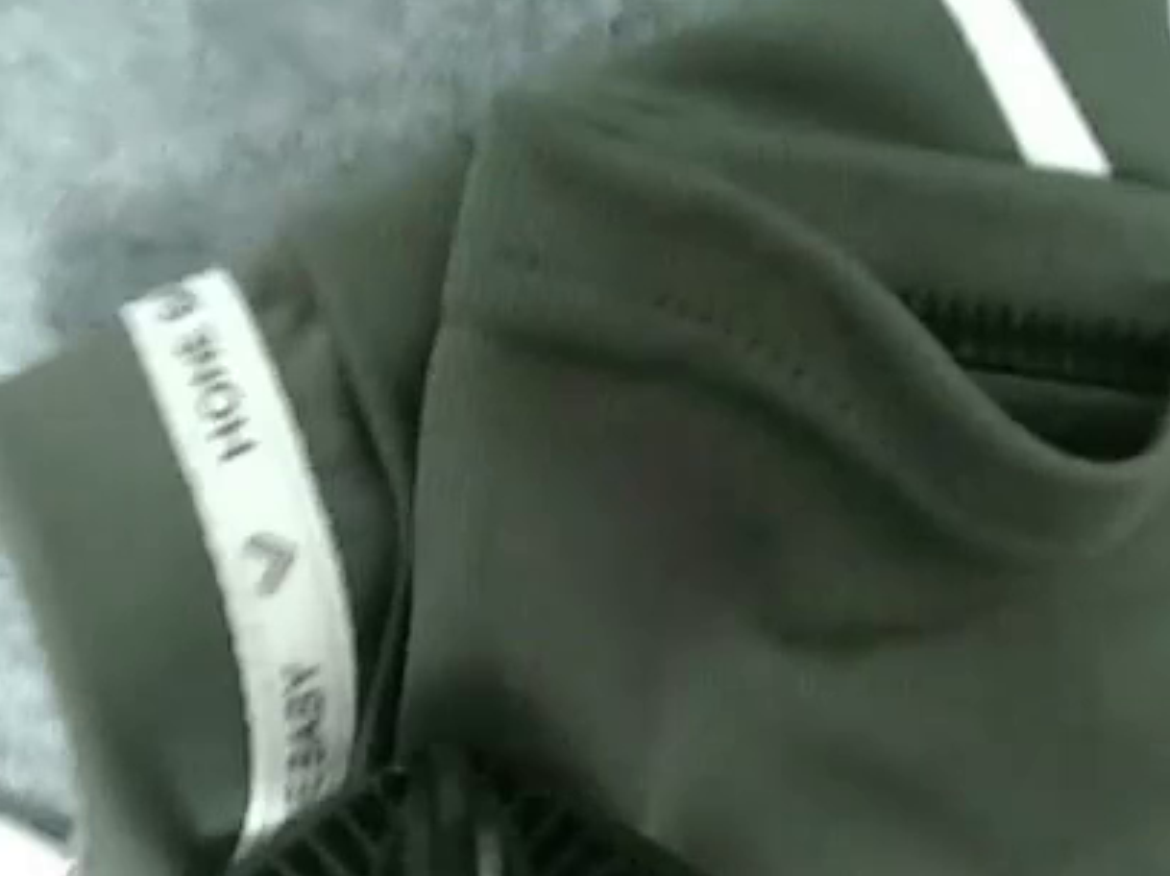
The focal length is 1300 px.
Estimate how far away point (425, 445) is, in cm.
11.7
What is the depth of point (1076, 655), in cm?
12.8
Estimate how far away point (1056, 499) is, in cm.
11.9
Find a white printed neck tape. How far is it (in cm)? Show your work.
Position in the image: (249, 531)
Opposite edges: (195, 277), (310, 806)
Size in the image = sqrt((310 - 195)^2 + (806 - 277)^2) = 541 px
Physical size: about 5.0 cm
Distance = focal length * physical size / size in the image = 1300 * 5.0 / 541 = 12.0 cm
